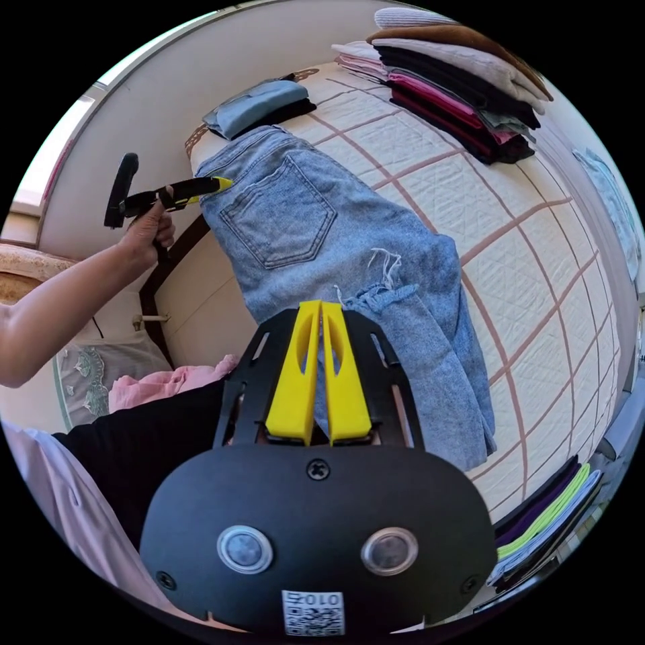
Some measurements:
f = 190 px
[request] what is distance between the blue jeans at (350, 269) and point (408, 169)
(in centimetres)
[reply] Roughly 30.9 centimetres in a straight line.
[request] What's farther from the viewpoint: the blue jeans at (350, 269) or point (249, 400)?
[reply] Farther: the blue jeans at (350, 269)
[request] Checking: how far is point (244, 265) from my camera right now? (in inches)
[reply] Its depth is about 14.4 inches.
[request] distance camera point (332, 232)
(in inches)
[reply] Depth: 13.2 inches.
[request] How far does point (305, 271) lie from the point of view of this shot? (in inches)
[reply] The depth is 13.4 inches.
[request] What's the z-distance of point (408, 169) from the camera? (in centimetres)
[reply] It's 31.6 centimetres away.
